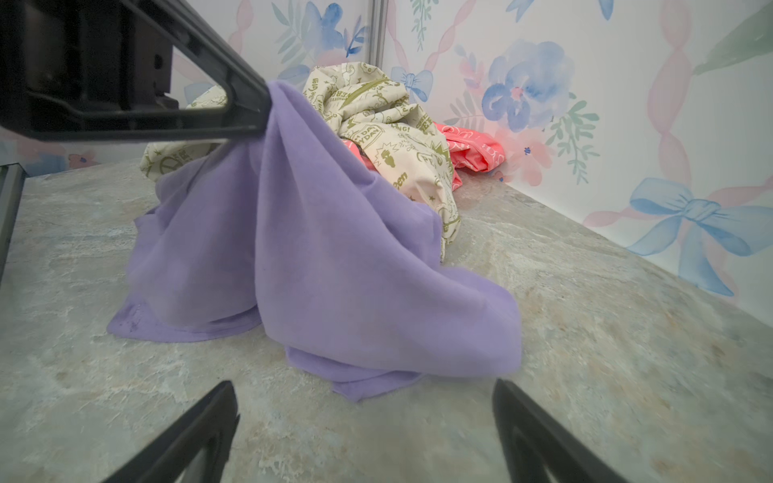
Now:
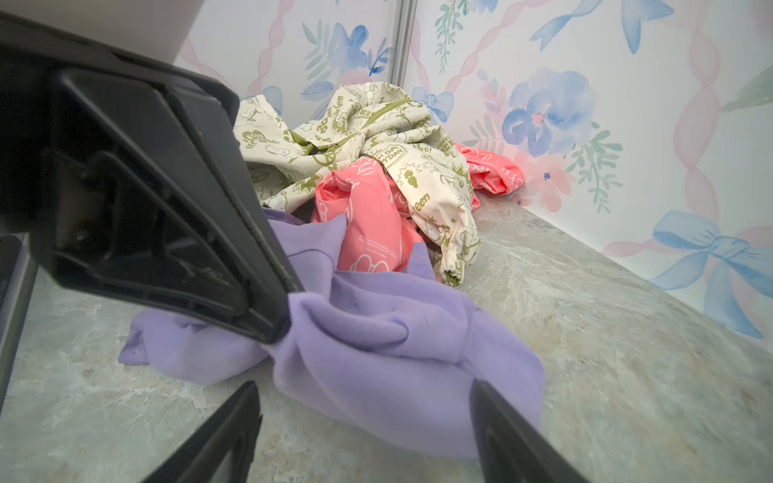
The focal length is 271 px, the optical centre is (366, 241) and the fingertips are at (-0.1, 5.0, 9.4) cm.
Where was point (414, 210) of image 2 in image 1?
[393, 190]
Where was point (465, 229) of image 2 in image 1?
[443, 205]
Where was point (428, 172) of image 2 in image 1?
[404, 150]
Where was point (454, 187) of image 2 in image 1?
[431, 164]
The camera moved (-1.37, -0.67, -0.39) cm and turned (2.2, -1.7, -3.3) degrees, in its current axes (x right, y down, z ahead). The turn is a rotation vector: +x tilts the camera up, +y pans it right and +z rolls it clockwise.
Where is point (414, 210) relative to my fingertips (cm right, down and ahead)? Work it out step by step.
In image 1: (393, 190)
Lens distortion: small, but non-square pixels can throw off triangulation
Depth by eye ≈ 32.4 cm
Right of the camera ≈ 5.8 cm
Down from the camera ≈ -3.4 cm
From the fingertips = (right, down, depth) - fingertips = (5.8, -3.4, 32.4) - (-0.1, 5.0, 9.4) = (5.9, -8.4, 23.0) cm
Would the fingertips close on that exact spot? no
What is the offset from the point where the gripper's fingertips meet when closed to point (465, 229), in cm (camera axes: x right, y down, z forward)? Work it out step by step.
In image 1: (443, 205)
Lens distortion: small
Corrected for the turn = (443, 205) rotated by (-2.2, 1.7, 3.3) degrees = (453, 220)
Disparity in x = 453 - 465 = -12 px
Pixels from centre = 453 - 366 = 87 px
Depth = (focal length * move right - pixels from centre * move ahead) / disparity = (271 * (-1.37) - 87 * (-0.39)) / (-12) = (-371.27 - (-33.93)) / (-12) = -337.34 / (-12) = 28.1 cm
Right of the camera = (x - centre x) * depth / focal length = (465 - 366) * 28.1 / 271 = 10.3 cm
Down from the camera = (y - centre y) * depth / focal length = (229 - 241) * 28.1 / 271 = -1.2 cm
From the fingertips = (right, down, depth) - fingertips = (10.3, -1.2, 28.1) - (-0.1, 5.0, 9.4) = (10.4, -6.2, 18.7) cm
Would the fingertips close on that exact spot? no
